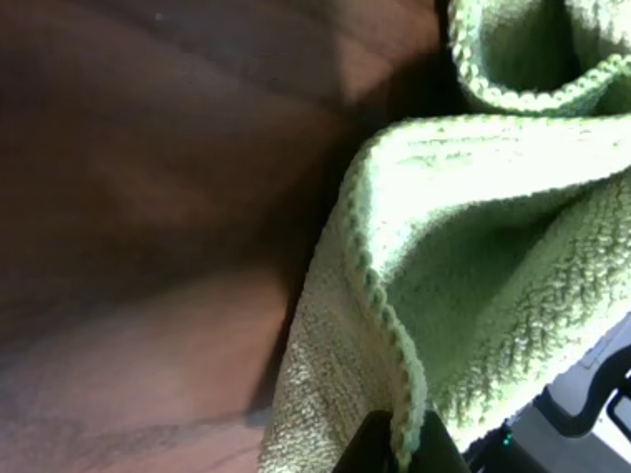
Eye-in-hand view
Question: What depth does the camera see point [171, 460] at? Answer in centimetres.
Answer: around 11.4 centimetres

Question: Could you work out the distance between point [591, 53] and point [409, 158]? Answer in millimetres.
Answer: around 41 millimetres

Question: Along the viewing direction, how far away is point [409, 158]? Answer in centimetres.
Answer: around 8.5 centimetres

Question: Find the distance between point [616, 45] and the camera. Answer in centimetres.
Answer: around 8.7 centimetres

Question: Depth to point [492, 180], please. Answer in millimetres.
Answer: around 93 millimetres

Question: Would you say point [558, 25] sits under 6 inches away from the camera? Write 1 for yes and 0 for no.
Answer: 1

